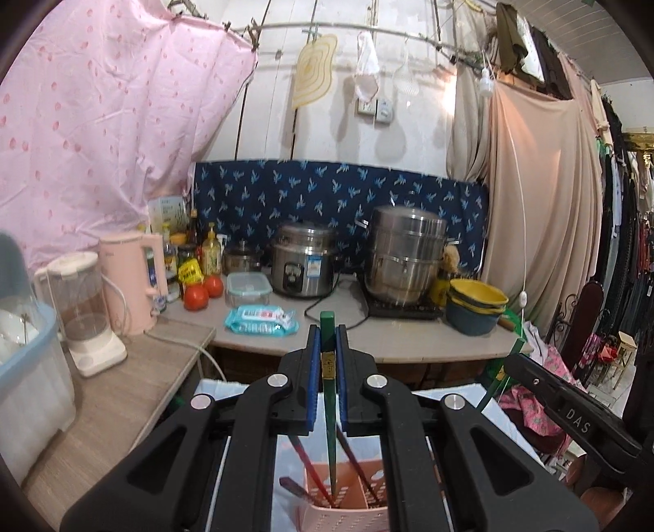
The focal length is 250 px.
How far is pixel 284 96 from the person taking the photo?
104.2 cm

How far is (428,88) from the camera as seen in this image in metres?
1.036

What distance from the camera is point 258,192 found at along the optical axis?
3.529 ft

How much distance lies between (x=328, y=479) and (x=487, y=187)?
4.309 ft

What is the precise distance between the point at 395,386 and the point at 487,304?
78.7cm

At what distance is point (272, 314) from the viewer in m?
0.693

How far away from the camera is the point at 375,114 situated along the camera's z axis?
3.463ft

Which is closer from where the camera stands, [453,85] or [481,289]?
[481,289]

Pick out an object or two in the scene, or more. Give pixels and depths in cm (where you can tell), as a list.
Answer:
- navy leaf-print cloth (339, 205): 108.6 cm
- pink kettle (131, 282): 45.8 cm
- rice cooker (305, 266): 85.8 cm
- blender (82, 311)
- steel steamer pot (405, 254): 78.1 cm
- beige curtain (544, 205)

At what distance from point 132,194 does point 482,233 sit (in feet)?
4.834

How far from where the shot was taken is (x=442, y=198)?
1.083 m

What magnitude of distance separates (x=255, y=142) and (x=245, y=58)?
47.0cm

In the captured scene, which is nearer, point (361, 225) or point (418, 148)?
point (361, 225)

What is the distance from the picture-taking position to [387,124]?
109.7 centimetres

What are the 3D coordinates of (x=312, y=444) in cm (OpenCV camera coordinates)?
(-2.5, 30.9, 35.5)

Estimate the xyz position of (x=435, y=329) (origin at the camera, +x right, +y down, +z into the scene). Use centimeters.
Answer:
(36.7, 21.7, 78.2)

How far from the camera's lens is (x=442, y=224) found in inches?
30.90

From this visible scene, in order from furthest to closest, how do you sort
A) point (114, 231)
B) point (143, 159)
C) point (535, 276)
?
point (535, 276) > point (143, 159) > point (114, 231)
